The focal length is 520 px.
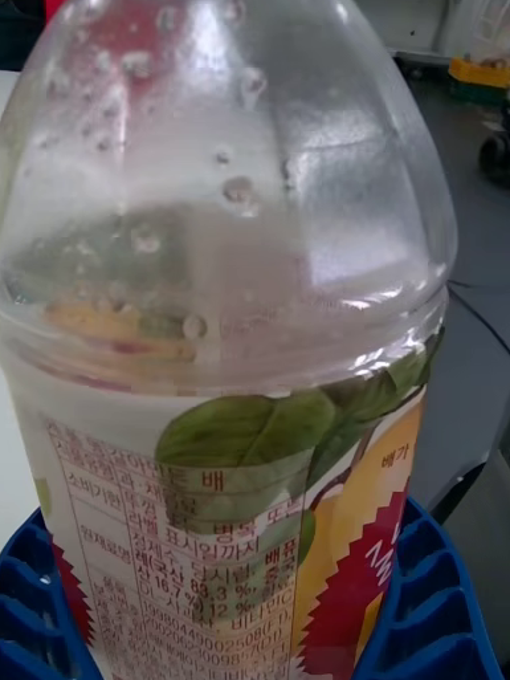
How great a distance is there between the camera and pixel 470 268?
2.18 m

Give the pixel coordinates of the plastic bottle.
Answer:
(217,336)

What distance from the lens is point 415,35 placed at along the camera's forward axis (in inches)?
198.95

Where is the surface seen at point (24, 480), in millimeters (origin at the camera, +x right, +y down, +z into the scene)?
(-96, 59, 215)

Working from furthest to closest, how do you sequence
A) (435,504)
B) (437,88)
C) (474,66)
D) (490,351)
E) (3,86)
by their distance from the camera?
1. (437,88)
2. (474,66)
3. (490,351)
4. (3,86)
5. (435,504)

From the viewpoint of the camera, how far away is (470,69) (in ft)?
14.66

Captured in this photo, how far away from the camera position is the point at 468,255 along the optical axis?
2.27 m

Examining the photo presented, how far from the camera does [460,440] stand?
1424 millimetres

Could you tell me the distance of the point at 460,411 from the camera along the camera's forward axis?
1.51m

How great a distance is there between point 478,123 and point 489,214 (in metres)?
1.74

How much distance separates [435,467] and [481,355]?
534 mm

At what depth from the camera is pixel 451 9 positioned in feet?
15.34

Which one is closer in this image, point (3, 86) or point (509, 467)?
point (509, 467)

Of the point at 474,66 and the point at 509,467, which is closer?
the point at 509,467

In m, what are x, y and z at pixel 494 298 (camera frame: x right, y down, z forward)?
(0.914, -0.158, 2.011)

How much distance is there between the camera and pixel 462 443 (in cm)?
141.7

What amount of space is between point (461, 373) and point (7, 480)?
5.273 feet

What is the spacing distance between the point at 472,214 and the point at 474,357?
1.21 metres
